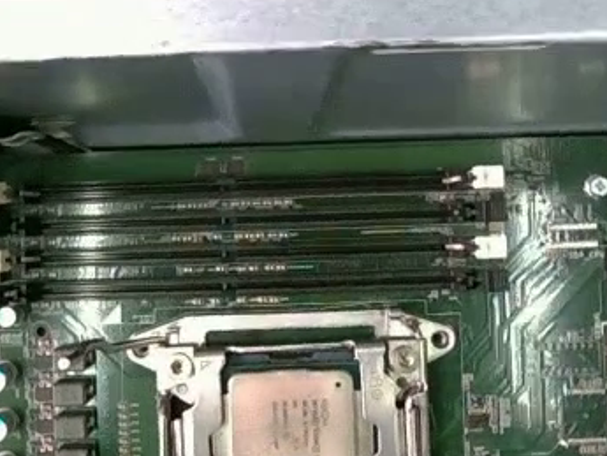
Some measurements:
Say whether the spot at pixel (152, 419) is located less than 300 mm from the camera that shot this. True or false?
true
From the camera's point of view, which is nearer: the spot at pixel (474, 437) or the spot at pixel (597, 64)? Tell me briefly.
the spot at pixel (597, 64)
Identify whichever of the spot at pixel (192, 187) and the spot at pixel (129, 104) lies farther from the camera. Tell me briefly.
The spot at pixel (192, 187), I'd say.
Next, the distance between the spot at pixel (192, 187) and the spot at pixel (294, 425). Tell me briefly.
Estimated: 80 mm.
How far are the spot at pixel (597, 64) and the spot at pixel (560, 391) from each other? Tell me briefly.
I get 127 mm.
So how far away from us is the spot at pixel (294, 425) in this picture? Tell me briefly.
About 213 mm.
